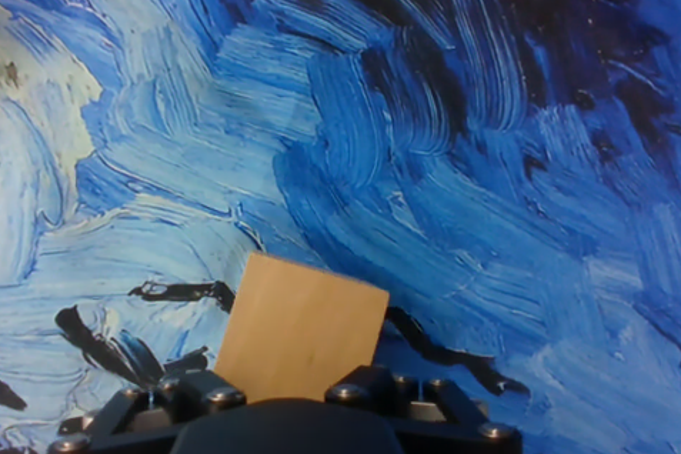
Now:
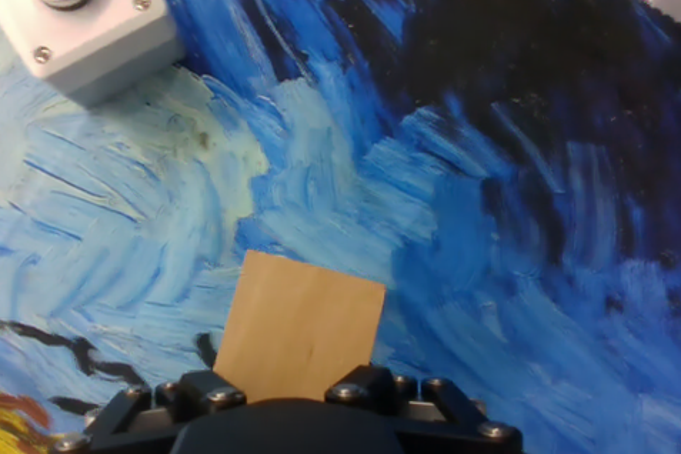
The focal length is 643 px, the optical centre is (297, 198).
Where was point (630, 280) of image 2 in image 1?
[546, 132]
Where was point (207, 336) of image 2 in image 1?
[74, 311]
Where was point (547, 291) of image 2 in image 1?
[459, 165]
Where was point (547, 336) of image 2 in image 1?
[469, 215]
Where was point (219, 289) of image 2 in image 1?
[72, 251]
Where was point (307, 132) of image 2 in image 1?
[141, 36]
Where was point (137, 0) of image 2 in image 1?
out of view
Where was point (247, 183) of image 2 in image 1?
[80, 114]
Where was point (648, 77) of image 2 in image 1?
out of view
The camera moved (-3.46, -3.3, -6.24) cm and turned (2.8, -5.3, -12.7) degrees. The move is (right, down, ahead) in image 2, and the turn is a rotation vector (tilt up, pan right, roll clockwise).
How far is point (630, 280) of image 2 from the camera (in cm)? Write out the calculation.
Same point in image 1: (546, 132)
Lens distortion: small
Without the rotation = (546, 132) rotated by (-2.8, 5.3, 12.7) degrees = (622, 227)
Disparity in y = 227 − 280 = -53 px
Pixels from centre = 227 − 198 = 29 px
Depth = (focal length × move down − pixels from centre × move ahead) / disparity = (643 × (-3.3) − 29 × (-6.24)) / (-53) = (-2121.9 − (-180.96)) / (-53) = -1940.94 / (-53) = 36.6 cm
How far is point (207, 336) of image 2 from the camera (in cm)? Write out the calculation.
Same point in image 1: (74, 311)
Lens distortion: small
Without the rotation = (74, 311) rotated by (-2.8, 5.3, 12.7) degrees = (115, 295)
Disparity in x = 115 − 207 = -92 px
Pixels from centre = 115 − 297 = -182 px
Depth = (focal length × move right − pixels from centre × move ahead) / disparity = (643 × (-3.46) − (-182) × (-6.24)) / (-92) = (-2224.78 − 1135.68) / (-92) = -3360.46 / (-92) = 36.5 cm
